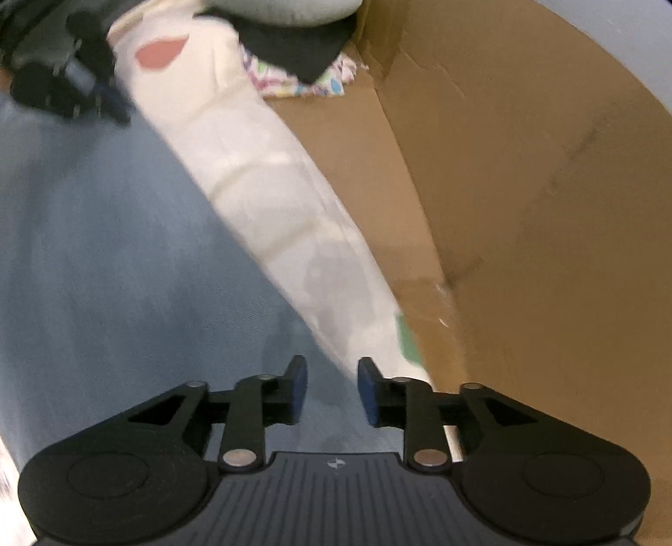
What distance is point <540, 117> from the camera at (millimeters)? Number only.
152
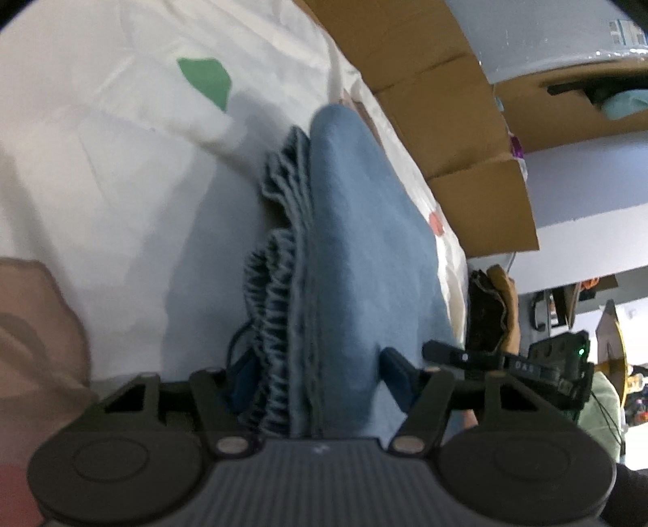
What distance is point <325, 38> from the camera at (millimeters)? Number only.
287
